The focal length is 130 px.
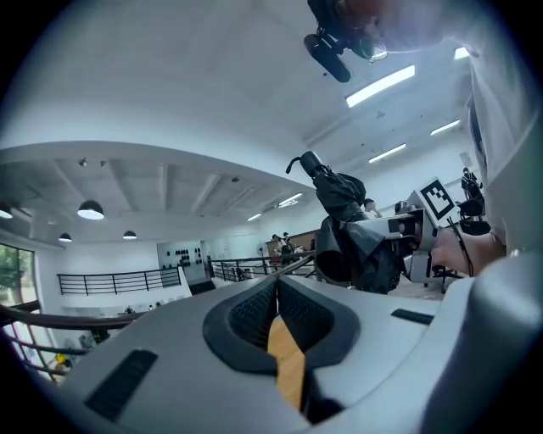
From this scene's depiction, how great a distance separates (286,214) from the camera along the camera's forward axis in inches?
270.78

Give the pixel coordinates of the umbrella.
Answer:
[348, 230]

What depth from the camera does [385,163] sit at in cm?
385.5

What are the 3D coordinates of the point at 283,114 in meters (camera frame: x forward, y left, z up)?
(2.268, -0.232, 2.086)

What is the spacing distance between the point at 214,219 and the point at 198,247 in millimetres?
1841

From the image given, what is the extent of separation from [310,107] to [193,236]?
6.478 metres

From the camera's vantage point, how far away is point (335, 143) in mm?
3270

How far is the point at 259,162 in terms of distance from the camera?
5.086 ft

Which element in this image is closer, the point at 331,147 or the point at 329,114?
the point at 329,114

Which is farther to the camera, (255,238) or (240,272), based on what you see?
(255,238)

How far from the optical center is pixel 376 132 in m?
2.821

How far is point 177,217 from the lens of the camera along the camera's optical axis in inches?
200.12

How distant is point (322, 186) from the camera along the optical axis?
0.725ft

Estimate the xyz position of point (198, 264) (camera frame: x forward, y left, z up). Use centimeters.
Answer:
(606.7, 394.9, -270.0)

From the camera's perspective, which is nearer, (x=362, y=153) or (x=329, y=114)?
(x=329, y=114)

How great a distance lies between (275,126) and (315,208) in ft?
14.479

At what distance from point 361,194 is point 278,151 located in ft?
6.830

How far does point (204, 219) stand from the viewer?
599.0cm
